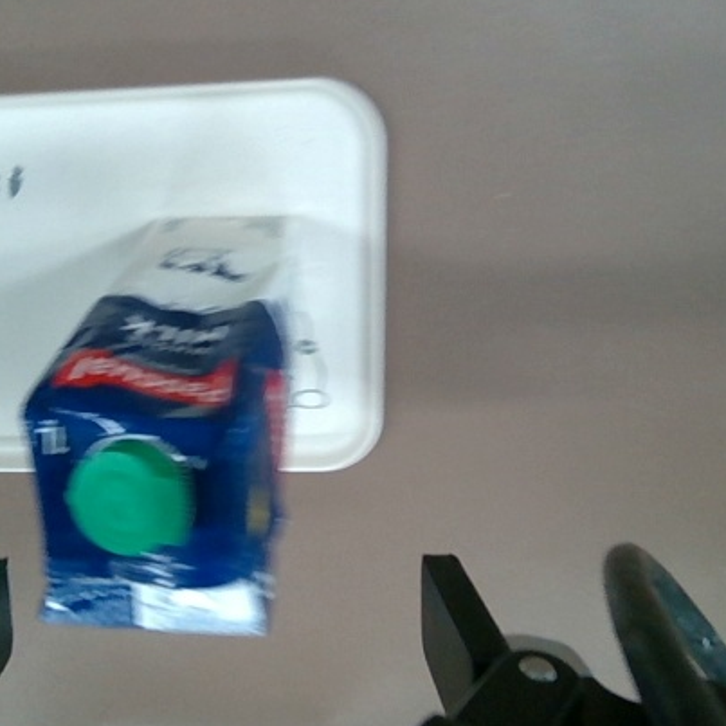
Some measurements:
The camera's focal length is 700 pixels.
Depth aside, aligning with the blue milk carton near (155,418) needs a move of 1.9cm left and 2.5cm up.
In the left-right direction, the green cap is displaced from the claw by 2.7cm left.
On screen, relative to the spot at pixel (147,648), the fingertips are higher.
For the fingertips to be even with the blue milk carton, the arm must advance 4.1cm.
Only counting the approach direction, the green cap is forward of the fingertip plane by 3.6cm.
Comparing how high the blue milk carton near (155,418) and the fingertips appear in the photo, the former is higher.
